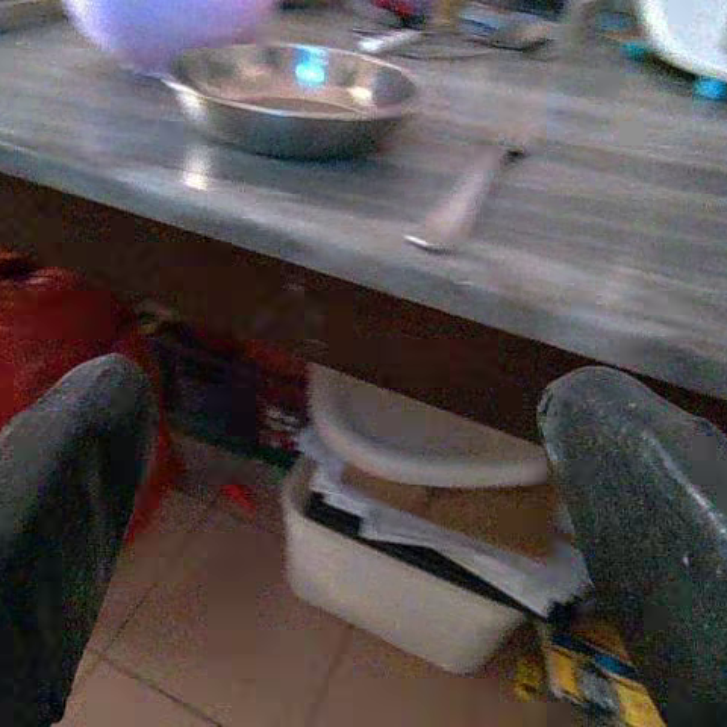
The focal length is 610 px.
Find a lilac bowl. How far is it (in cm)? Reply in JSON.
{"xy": [144, 31], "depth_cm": 36.0}
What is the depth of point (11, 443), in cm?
7.0
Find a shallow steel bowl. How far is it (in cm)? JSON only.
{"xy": [282, 84], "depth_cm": 37.5}
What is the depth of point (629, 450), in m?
0.07
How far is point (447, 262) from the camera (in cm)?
24.8
